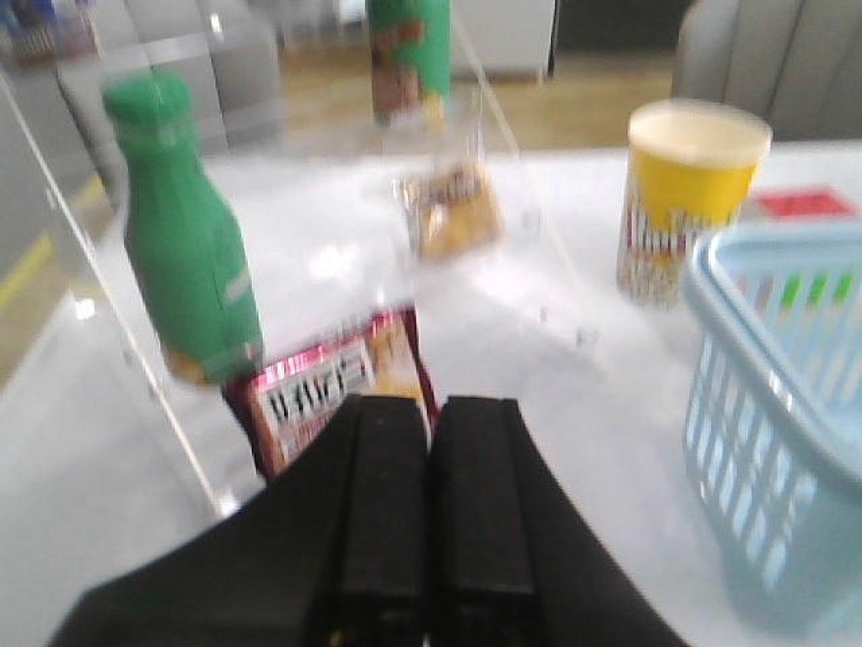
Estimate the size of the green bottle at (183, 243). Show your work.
Actual size ≈ 18.7 cm
Edges: (126, 77), (229, 376)
Size in pixels = sqrt((229 - 126)^2 + (376 - 77)^2) = 316 px
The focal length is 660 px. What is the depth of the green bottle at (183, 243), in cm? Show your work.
Distance from the camera = focal length * actual size / size in pixels = 660 * 18.7 / 316 = 39.1 cm
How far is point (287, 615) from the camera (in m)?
0.062
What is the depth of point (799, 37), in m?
1.061
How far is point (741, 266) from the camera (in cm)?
44.1
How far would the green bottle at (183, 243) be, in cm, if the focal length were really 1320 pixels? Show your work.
Distance from the camera = focal length * actual size / size in pixels = 1320 * 18.7 / 316 = 78.1 cm
